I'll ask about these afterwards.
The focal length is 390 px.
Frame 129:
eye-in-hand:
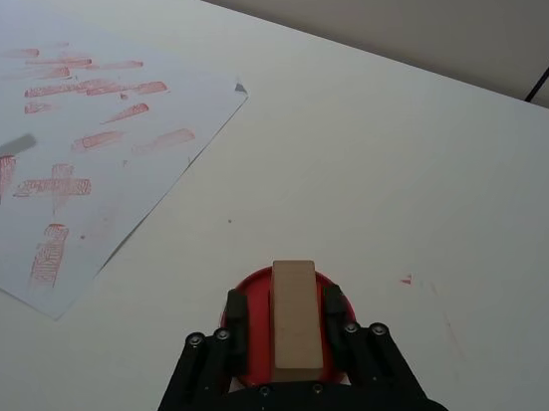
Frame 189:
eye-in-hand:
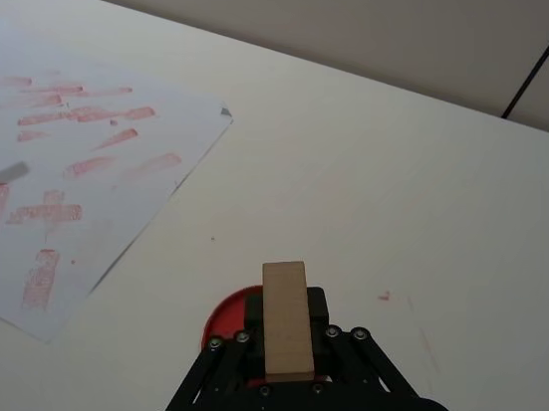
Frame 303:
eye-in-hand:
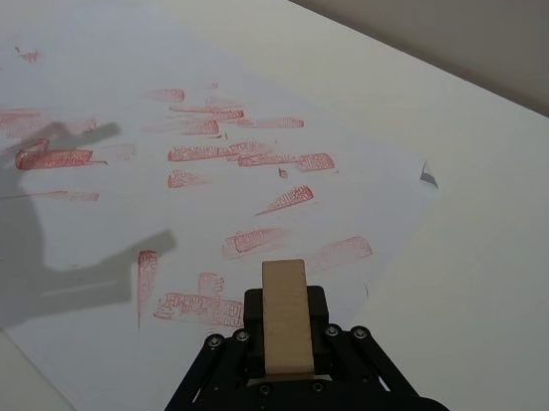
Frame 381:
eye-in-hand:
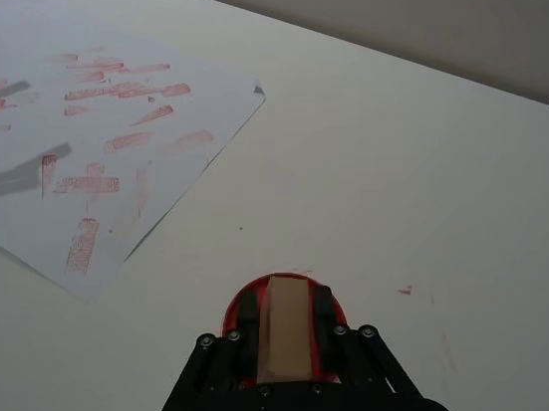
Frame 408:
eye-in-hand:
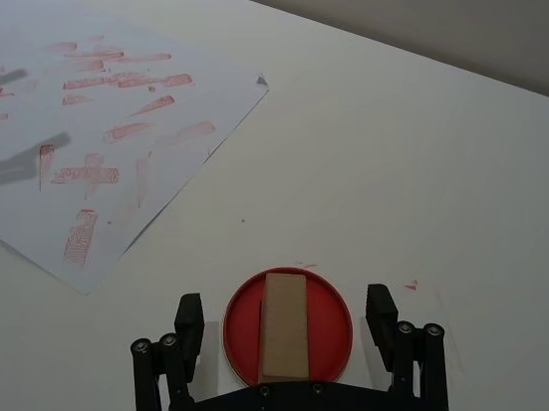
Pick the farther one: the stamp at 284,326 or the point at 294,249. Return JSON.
{"estimate": "point at 294,249"}
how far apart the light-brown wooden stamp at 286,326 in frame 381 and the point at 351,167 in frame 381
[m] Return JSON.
{"estimate_m": 0.156}
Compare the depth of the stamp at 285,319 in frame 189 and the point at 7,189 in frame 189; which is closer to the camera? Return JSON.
{"estimate": "stamp at 285,319 in frame 189"}
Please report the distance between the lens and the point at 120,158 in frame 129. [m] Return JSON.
{"estimate_m": 0.250}
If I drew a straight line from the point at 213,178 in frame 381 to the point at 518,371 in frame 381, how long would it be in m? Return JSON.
{"estimate_m": 0.206}
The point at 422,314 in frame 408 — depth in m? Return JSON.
{"estimate_m": 0.210}
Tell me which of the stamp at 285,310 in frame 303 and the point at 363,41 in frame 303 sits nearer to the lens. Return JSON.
{"estimate": "stamp at 285,310 in frame 303"}
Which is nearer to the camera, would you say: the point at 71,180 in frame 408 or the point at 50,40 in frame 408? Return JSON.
{"estimate": "point at 71,180 in frame 408"}
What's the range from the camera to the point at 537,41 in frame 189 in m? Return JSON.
{"estimate_m": 0.294}
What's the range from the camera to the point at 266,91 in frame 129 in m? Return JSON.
{"estimate_m": 0.305}
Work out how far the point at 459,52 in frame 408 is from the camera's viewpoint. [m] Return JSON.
{"estimate_m": 0.330}
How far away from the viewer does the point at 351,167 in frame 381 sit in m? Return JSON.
{"estimate_m": 0.275}
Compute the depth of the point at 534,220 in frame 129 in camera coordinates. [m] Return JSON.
{"estimate_m": 0.251}
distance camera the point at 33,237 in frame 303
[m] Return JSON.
{"estimate_m": 0.195}
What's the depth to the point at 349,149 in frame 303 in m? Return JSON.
{"estimate_m": 0.239}
